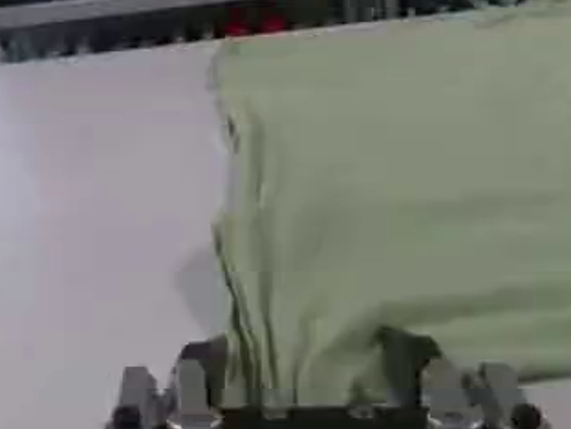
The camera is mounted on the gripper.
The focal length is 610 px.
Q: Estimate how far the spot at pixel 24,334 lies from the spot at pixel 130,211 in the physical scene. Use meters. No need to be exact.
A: 0.09
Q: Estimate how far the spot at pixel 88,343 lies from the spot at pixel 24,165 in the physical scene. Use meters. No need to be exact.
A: 0.18
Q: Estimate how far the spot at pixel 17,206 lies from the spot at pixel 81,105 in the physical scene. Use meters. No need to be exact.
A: 0.14
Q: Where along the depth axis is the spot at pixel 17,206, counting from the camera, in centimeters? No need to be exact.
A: 34
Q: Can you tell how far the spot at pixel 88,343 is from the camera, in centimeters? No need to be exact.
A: 25
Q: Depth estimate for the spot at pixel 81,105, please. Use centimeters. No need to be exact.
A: 45
